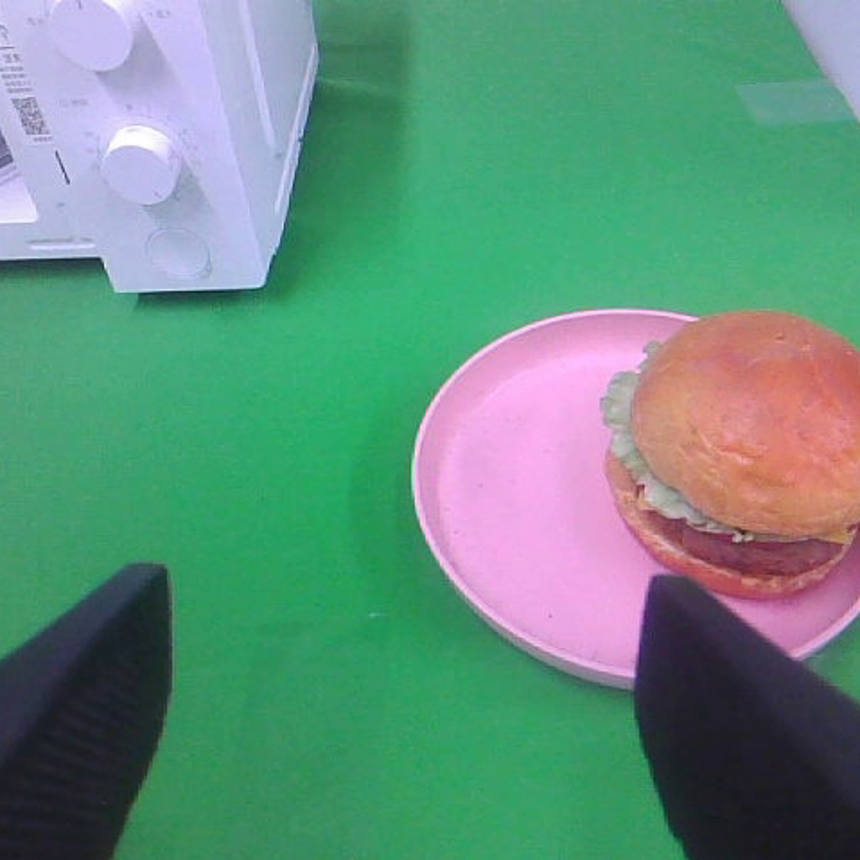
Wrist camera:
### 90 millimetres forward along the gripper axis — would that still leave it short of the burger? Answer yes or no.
yes

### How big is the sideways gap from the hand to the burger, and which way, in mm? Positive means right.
131

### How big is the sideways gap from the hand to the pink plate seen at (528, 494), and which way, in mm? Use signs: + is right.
62

